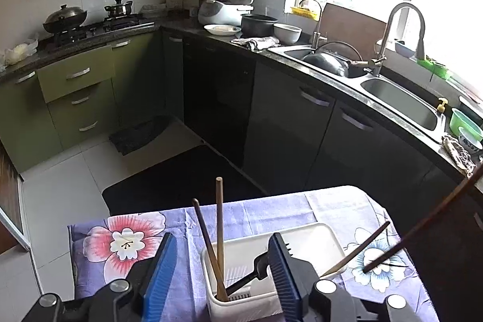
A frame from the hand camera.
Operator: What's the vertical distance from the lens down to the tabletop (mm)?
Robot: 370 millimetres
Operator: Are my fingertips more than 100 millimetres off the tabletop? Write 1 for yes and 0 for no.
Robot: 1
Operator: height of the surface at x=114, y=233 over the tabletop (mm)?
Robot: 0 millimetres
